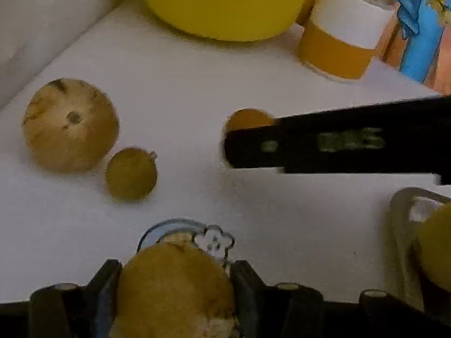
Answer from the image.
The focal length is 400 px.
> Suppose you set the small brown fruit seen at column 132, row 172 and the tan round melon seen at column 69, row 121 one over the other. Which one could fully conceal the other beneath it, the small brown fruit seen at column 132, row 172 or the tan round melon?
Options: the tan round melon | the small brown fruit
the tan round melon
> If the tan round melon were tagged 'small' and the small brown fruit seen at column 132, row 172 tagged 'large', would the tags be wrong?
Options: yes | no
yes
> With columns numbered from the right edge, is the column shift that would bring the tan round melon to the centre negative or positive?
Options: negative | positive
negative
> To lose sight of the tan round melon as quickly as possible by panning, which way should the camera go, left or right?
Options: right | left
right
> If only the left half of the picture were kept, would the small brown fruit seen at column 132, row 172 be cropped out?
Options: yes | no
no
